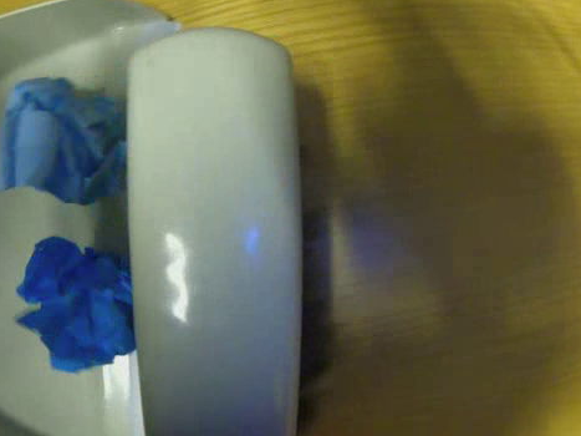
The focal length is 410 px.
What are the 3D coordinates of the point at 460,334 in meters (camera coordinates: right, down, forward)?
(0.063, 0.044, 0.129)

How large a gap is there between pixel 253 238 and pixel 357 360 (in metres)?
0.079

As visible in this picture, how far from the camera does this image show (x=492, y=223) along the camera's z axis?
0.128 metres

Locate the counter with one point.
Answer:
[536, 212]

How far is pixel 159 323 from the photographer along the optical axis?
81 millimetres

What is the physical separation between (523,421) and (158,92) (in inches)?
7.18

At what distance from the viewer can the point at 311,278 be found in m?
0.135

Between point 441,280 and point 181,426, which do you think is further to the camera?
point 441,280

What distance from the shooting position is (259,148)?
86 millimetres

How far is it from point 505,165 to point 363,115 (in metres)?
0.054

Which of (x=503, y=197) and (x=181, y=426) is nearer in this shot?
(x=181, y=426)

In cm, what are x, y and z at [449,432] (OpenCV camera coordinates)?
(6.9, 9.1, 12.9)

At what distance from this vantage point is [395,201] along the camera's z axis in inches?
5.18

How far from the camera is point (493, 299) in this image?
128mm

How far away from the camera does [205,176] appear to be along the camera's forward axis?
0.082 meters

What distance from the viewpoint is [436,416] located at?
0.426ft
